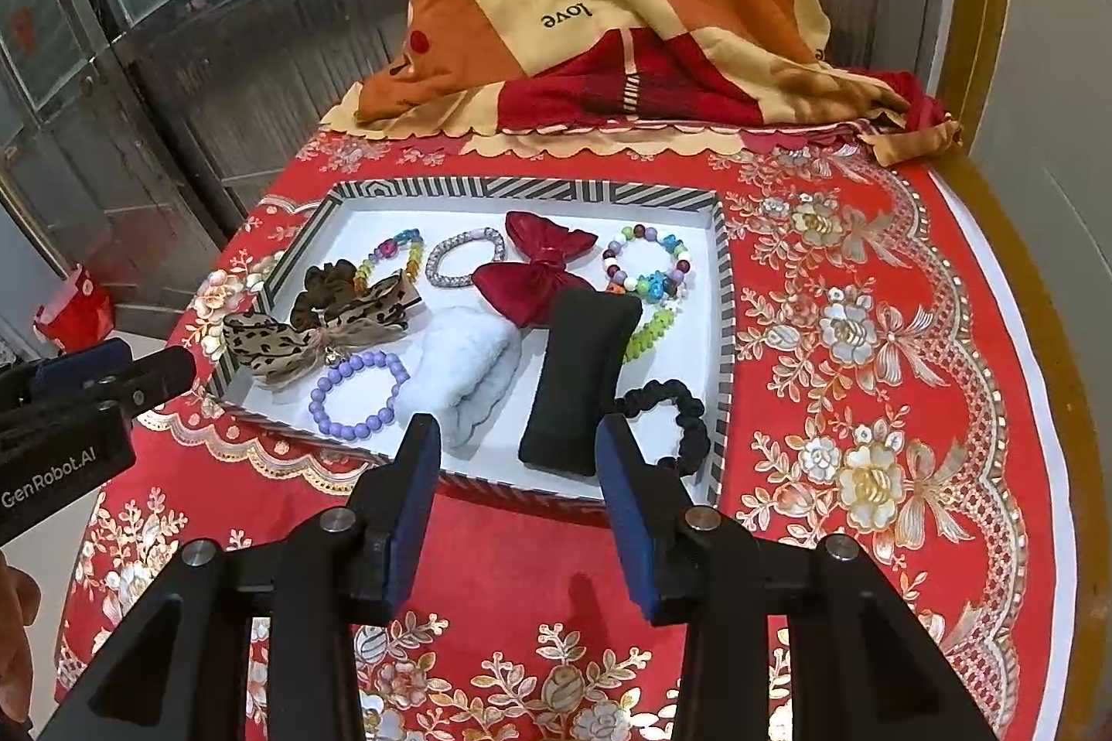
Input: The black pillow — how long is it? Roughly is fine.
Output: 10 centimeters
Input: How far from the camera would you say the black pillow is? Roughly is fine.
Output: 25 centimeters
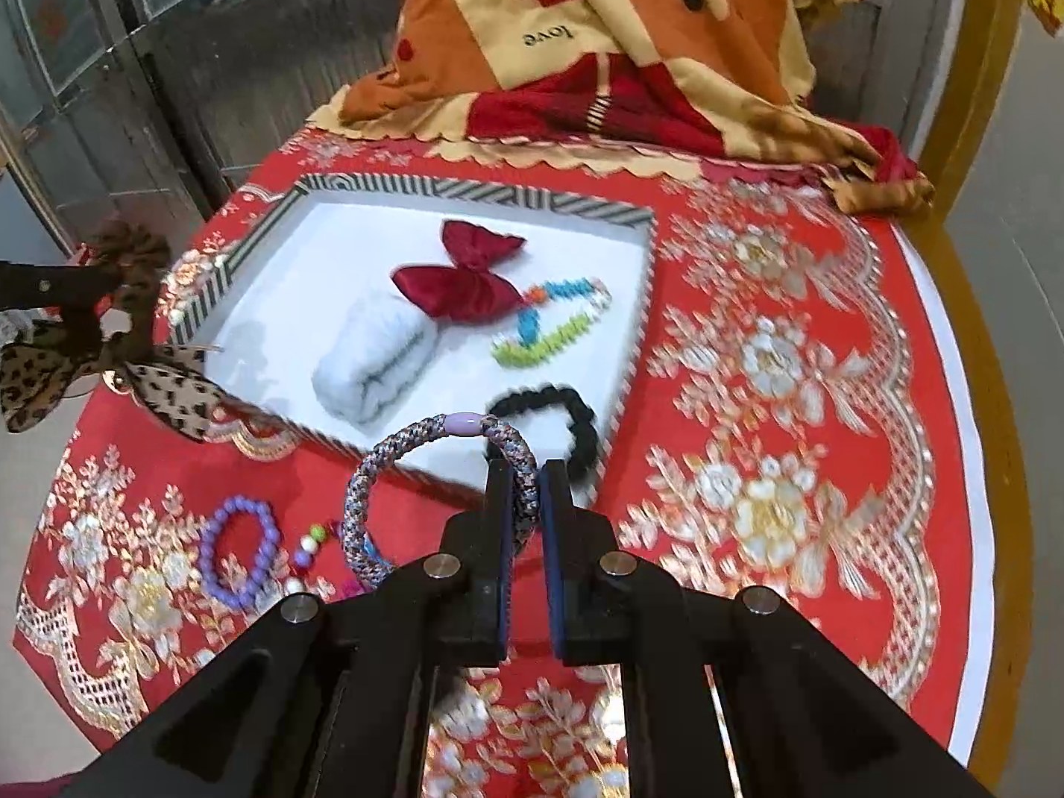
Input: How far from the camera would you say the white cloth at [381, 351] is? Roughly is fine.
Output: 26 centimeters
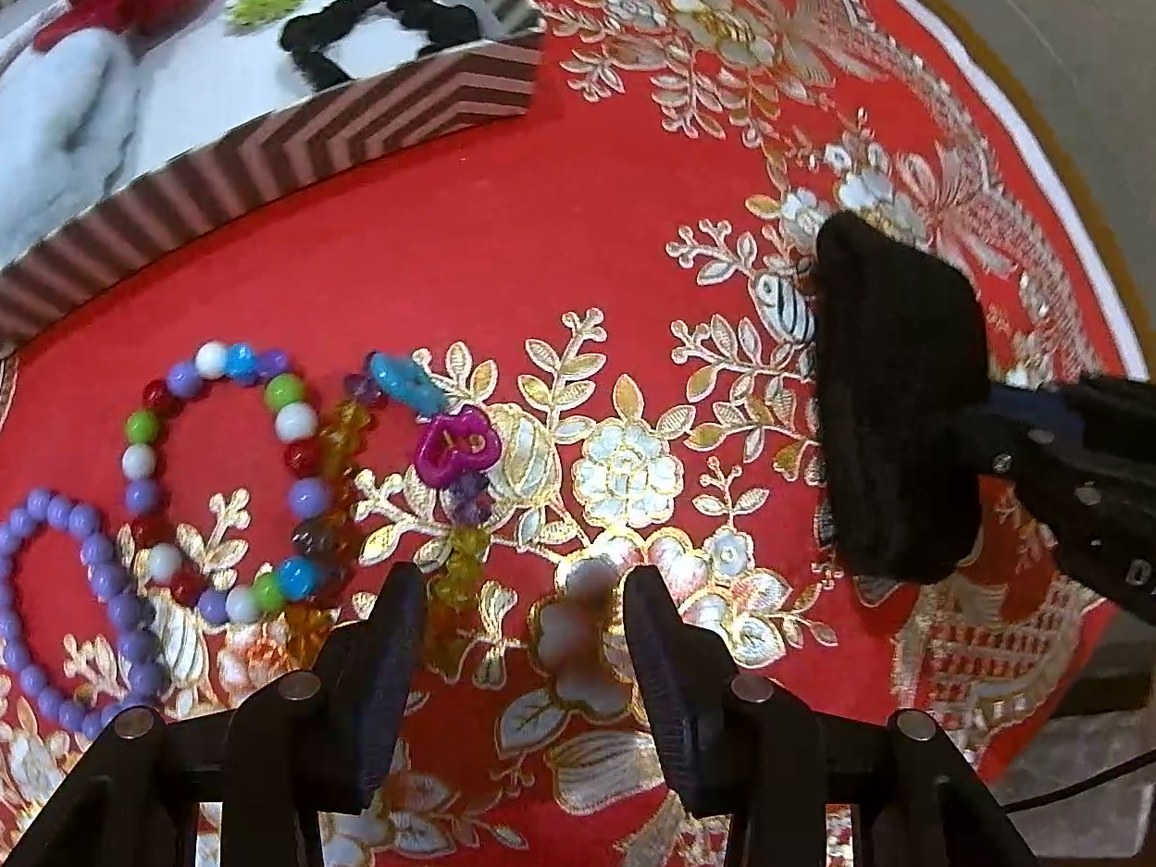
Input: How far from the camera would you say the magenta charm is? Roughly is fine.
Output: 13 centimeters
